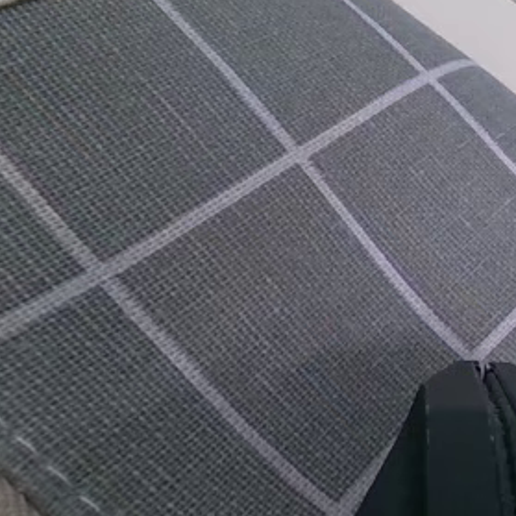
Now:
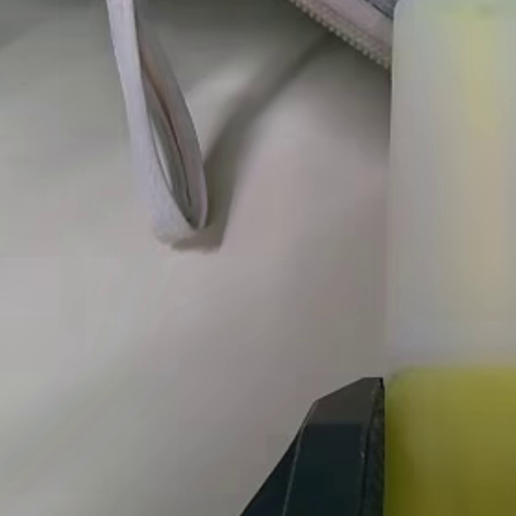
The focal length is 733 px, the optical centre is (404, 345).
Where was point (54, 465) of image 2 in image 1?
out of view
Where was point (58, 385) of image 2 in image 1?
out of view
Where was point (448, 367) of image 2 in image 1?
out of view
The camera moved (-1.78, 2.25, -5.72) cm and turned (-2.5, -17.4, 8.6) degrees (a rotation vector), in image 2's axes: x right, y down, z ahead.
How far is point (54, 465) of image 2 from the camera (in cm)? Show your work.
In image 1: out of view, so can't triangulate
Estimated depth ~ 13.3 cm
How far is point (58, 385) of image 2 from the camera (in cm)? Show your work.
In image 1: out of view, so can't triangulate
Estimated depth ~ 14.2 cm
